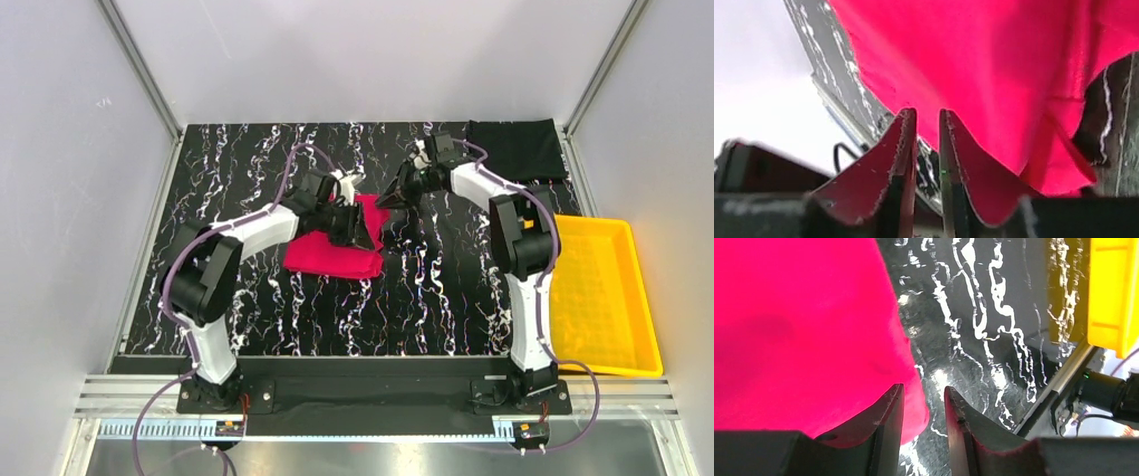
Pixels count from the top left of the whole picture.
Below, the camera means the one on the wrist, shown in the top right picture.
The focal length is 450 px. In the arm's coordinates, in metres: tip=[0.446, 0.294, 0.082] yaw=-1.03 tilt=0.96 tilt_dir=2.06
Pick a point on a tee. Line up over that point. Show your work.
Tee: pixel (974, 6)
Spot straight below the gripper: (999, 72)
Error right in the image ~ -0.019 m
Error up in the image ~ 0.016 m
Image right, in the arm's axes = (cos(yaw), sin(yaw)) = (cos(-1.03), sin(-1.03)) = (0.515, -0.857)
Image up, in the arm's axes = (-sin(yaw), cos(yaw)) = (0.857, 0.515)
Move = error right * image right + error up * image up = -0.019 * (0.515, -0.857) + 0.016 * (0.857, 0.515) = (0.004, 0.025) m
Target = tip + move = (0.446, 0.294) + (0.004, 0.025) = (0.450, 0.319) m
Length of the move = sqrt(0.004**2 + 0.025**2) = 0.025 m
Lined up before moving (within 0.02 m)? 0.025 >= 0.02, so no
